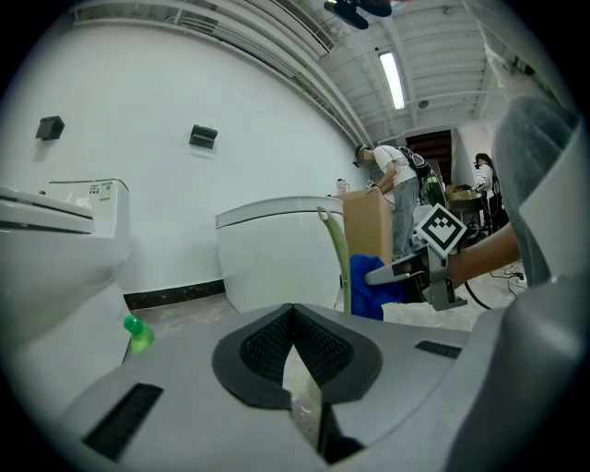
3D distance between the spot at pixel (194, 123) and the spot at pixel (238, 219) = 911 mm
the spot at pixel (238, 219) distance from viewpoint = 495 mm
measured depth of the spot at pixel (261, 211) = 404 mm
